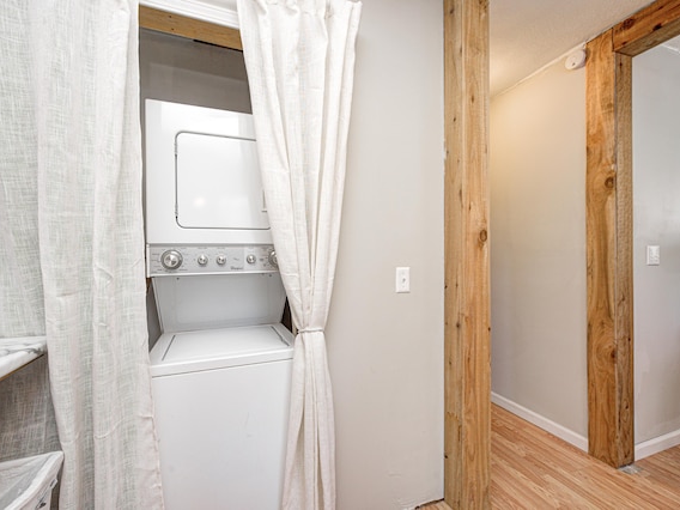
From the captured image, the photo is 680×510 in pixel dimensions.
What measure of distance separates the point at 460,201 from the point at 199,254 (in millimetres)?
1159

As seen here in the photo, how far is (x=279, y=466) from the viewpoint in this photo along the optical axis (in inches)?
45.9

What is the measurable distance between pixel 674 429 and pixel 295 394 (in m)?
2.66

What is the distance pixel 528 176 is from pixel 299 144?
203 centimetres

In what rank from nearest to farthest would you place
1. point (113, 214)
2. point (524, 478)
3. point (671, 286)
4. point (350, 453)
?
1. point (113, 214)
2. point (350, 453)
3. point (524, 478)
4. point (671, 286)

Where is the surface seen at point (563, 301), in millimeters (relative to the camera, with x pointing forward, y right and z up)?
(2185, 1507, -314)

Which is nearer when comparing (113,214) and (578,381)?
(113,214)

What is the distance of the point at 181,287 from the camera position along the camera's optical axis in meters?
1.38

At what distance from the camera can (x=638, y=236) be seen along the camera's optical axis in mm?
2022

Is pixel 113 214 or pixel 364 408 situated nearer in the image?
pixel 113 214

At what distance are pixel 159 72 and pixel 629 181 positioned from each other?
9.20 feet

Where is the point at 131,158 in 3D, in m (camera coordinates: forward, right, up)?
(0.98, -0.69, 0.31)

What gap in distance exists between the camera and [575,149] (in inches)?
82.9

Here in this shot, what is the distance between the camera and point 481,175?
4.79ft

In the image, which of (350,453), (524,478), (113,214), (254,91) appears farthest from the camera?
(524,478)

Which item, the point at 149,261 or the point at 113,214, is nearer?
the point at 113,214

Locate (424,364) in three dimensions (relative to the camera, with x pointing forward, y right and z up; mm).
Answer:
(1515, 401, -529)

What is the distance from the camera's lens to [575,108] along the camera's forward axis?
2.10m

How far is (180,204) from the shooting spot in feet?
3.77

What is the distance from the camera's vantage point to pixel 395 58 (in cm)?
145

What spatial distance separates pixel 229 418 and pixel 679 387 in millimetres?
2882

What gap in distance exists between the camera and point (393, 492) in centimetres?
145

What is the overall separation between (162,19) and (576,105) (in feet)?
7.88
